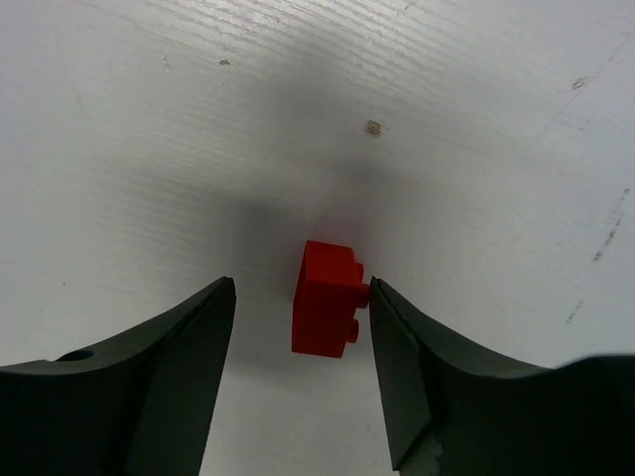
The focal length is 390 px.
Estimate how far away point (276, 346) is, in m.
0.18
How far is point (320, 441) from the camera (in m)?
0.21
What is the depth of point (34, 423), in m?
0.05
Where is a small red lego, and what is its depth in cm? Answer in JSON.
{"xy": [325, 297], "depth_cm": 13.3}
